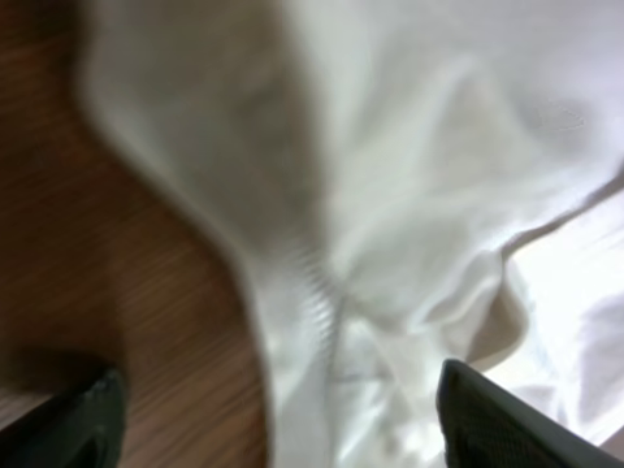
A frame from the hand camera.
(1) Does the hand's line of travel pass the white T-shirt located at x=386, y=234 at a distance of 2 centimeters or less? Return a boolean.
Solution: False
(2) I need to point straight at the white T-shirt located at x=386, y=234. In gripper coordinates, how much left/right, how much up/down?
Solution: Right 3.0 centimeters / up 2.0 centimeters
